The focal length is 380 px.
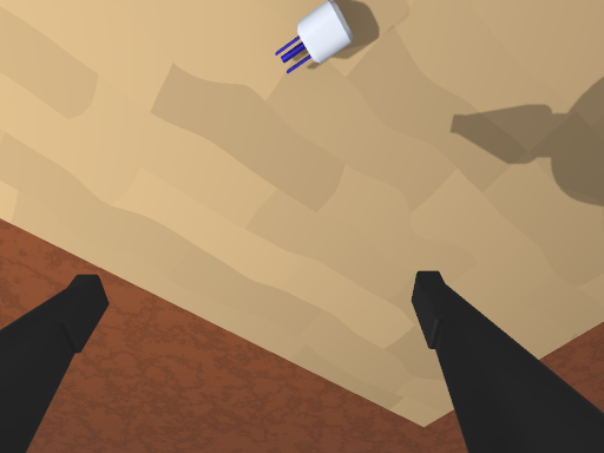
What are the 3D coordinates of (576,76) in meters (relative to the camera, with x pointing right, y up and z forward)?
(0.191, 0.105, 0.265)

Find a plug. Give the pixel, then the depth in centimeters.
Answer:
[319, 34], 22.2 centimeters

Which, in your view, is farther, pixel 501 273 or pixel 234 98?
pixel 501 273

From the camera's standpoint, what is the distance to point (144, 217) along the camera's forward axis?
13.01 inches

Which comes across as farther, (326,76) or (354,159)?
(354,159)

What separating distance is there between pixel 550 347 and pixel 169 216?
42.1cm

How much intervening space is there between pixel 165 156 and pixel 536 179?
0.298 metres

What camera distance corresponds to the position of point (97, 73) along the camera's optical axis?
0.875ft

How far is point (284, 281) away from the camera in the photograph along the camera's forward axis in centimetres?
36.9

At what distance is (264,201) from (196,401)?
6.634 ft

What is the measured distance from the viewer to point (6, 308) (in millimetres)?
1660

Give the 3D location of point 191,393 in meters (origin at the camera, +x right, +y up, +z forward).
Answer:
(-0.575, -0.870, 1.985)

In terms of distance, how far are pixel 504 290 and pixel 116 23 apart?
1.297 feet

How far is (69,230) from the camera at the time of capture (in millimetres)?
338

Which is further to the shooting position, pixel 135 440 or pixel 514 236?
pixel 135 440

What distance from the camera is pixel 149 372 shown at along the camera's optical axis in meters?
1.892

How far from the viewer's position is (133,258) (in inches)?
13.98

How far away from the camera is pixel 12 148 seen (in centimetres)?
29.7
